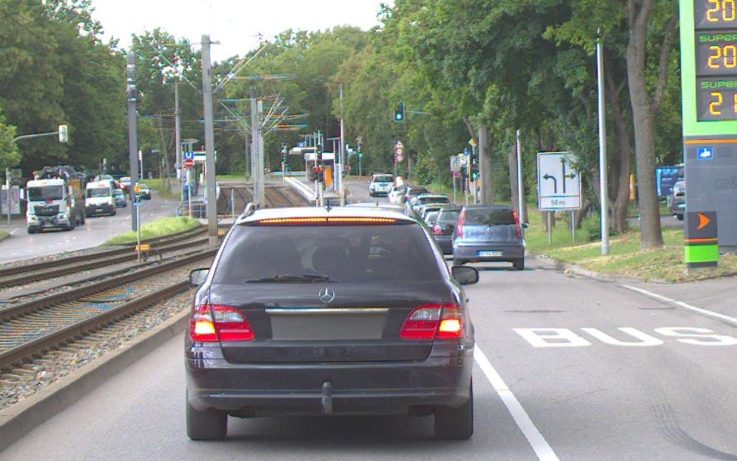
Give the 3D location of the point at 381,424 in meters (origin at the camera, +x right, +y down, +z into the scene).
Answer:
(0.07, 1.10, 14.56)

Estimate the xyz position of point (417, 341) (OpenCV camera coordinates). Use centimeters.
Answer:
(28, 63, 1448)

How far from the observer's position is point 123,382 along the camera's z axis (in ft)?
69.2

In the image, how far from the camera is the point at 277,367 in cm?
1445

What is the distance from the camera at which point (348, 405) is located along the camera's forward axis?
1445cm

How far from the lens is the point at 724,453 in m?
15.5

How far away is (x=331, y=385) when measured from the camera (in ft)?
47.3

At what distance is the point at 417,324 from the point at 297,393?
789mm

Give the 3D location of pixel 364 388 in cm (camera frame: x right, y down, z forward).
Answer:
(-2, 90, 1451)

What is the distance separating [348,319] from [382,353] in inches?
11.1

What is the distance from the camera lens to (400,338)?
570 inches

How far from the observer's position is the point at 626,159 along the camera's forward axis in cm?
5786

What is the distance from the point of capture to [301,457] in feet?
50.9

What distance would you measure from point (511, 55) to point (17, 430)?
182 ft

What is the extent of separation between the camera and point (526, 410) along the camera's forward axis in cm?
1863
